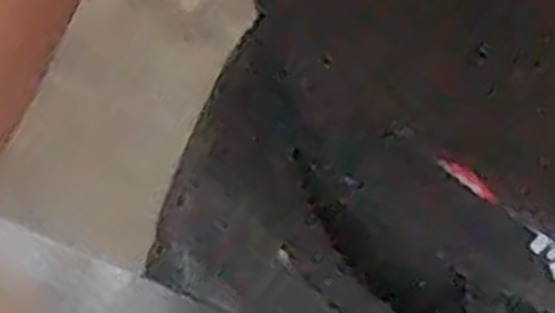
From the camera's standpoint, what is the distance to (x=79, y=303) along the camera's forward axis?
2.423 ft

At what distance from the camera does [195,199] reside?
63.0 centimetres

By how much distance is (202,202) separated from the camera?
622 mm

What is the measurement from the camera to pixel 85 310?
0.739 metres
